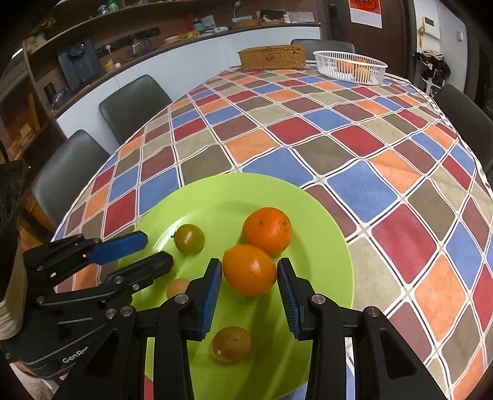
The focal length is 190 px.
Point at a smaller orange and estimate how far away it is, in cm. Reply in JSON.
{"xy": [249, 268], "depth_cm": 10.9}
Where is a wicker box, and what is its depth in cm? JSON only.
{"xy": [281, 56], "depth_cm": 51.8}
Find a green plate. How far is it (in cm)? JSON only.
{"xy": [218, 203], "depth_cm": 19.5}
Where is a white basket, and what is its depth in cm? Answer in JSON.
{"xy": [341, 66], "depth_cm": 39.6}
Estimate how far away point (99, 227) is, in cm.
23.5
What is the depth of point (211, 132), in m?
0.320
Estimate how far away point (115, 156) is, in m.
0.382
